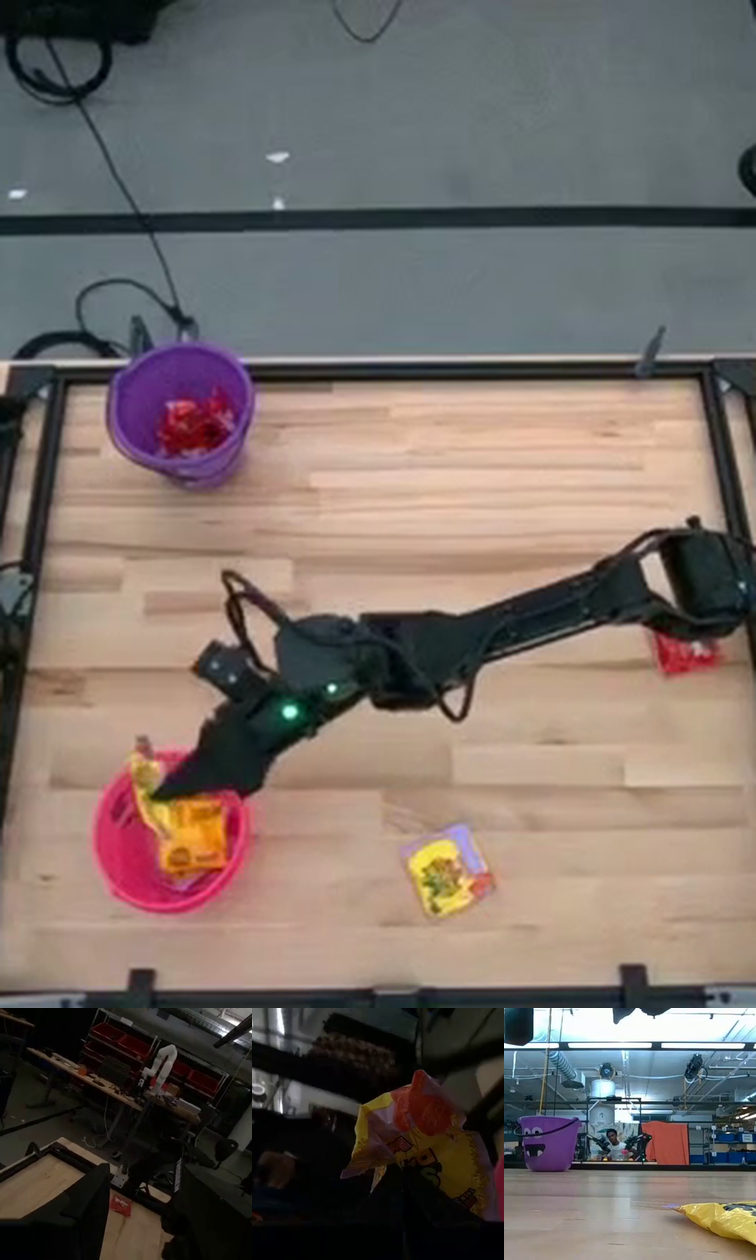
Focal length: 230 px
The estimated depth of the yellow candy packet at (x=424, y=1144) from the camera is 10.4 centimeters.
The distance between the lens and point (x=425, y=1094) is 10.6 centimeters.
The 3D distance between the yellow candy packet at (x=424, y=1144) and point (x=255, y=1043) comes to 32.2 centimeters.
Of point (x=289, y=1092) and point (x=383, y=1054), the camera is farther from point (x=289, y=1092).
